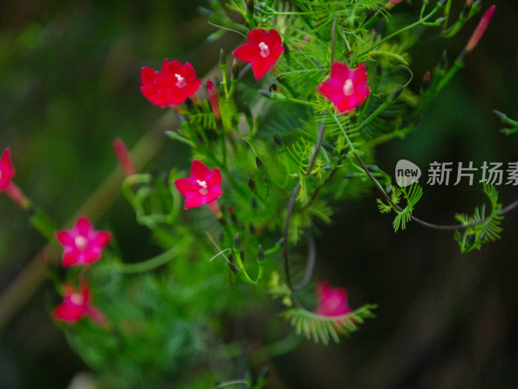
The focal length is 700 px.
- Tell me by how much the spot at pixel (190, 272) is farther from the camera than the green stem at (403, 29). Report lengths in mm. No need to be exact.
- 126 mm.
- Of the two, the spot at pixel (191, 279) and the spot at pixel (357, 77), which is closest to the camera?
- The spot at pixel (357, 77).
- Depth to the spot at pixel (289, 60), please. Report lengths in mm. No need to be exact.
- 256 mm.
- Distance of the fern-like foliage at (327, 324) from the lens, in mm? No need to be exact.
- 274 mm.
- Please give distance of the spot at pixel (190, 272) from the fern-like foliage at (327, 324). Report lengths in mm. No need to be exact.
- 108 mm.
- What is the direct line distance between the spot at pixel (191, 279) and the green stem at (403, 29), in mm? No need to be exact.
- 181 mm.
